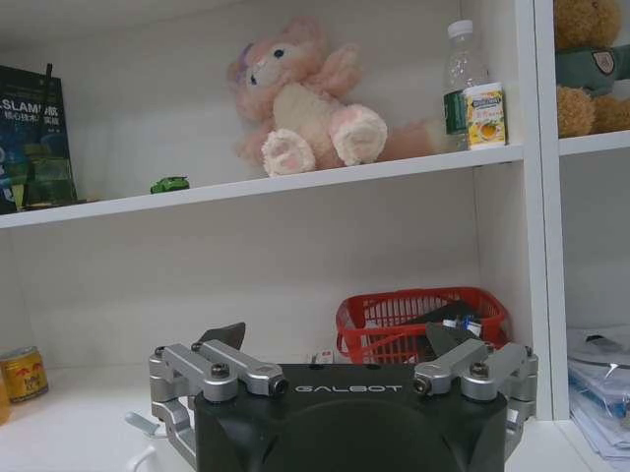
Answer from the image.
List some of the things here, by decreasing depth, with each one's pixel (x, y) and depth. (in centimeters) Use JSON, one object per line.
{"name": "gold beverage can", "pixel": [23, 370], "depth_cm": 70.8}
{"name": "dark book", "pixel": [35, 168], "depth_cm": 65.6}
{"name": "pink plush toy", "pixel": [287, 84], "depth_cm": 59.8}
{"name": "green toy car", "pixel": [177, 183], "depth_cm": 57.1}
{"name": "red plastic basket", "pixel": [369, 330], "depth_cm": 55.6}
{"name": "brown teddy bear", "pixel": [588, 67], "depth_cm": 54.1}
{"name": "clear plastic bottle", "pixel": [465, 68], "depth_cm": 52.6}
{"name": "yellow white small box", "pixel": [485, 109], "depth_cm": 48.1}

